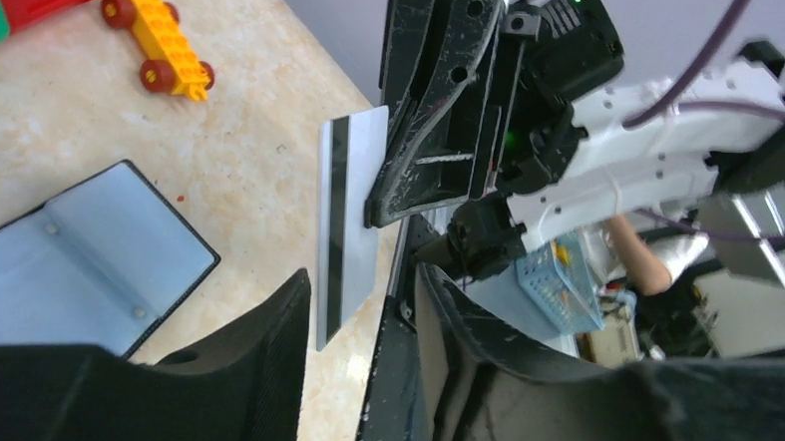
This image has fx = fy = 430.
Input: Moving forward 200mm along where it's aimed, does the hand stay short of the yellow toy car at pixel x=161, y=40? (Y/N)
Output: Y.
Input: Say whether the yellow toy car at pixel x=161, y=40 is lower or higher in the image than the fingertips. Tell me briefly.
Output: The yellow toy car at pixel x=161, y=40 is higher in the image.
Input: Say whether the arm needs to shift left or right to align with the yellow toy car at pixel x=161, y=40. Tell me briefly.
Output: Confirmed: left.
